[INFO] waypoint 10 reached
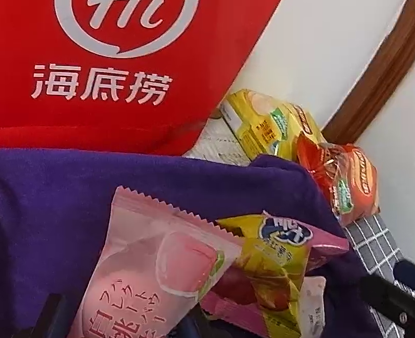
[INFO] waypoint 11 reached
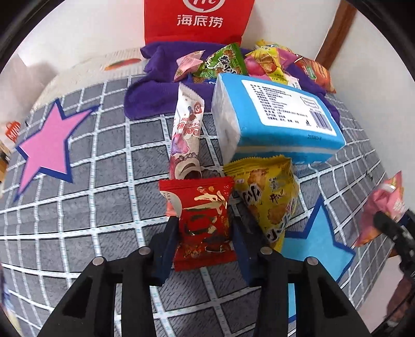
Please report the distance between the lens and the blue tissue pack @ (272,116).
It's about 4.7 inches away.
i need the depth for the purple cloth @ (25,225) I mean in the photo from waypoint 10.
7.3 inches or so.
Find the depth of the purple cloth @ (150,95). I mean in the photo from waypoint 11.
6.0 inches, roughly.
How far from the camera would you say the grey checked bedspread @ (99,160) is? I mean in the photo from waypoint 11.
The grey checked bedspread @ (99,160) sits about 5.5 inches away.
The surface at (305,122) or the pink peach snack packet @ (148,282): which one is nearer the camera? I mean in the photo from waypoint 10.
Should be the pink peach snack packet @ (148,282).
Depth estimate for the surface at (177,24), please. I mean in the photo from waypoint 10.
Estimated at 7.4 inches.
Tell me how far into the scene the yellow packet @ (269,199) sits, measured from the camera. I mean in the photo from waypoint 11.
Around 4.2 inches.
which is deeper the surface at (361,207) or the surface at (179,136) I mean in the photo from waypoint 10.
The farther one is the surface at (361,207).
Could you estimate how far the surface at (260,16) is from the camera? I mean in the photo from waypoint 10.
I'd say 8.4 inches.
